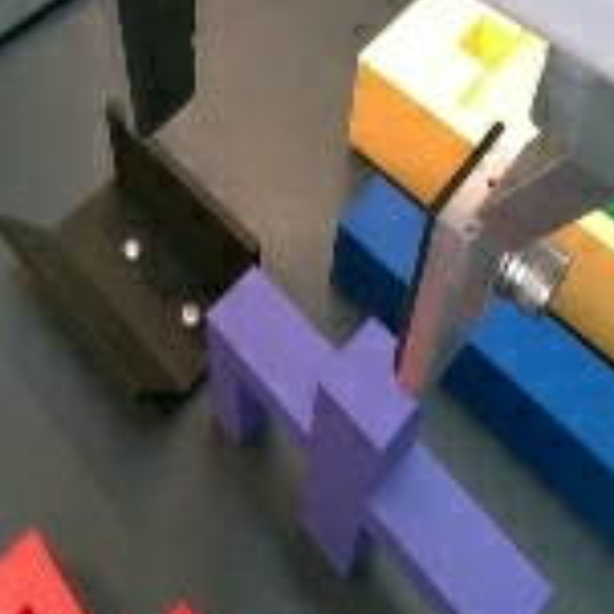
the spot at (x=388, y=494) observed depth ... 9.6 inches
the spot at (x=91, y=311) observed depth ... 12.5 inches
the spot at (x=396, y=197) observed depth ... 14.1 inches
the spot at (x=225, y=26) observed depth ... 18.8 inches
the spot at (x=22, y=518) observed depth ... 11.5 inches
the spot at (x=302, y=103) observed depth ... 17.5 inches
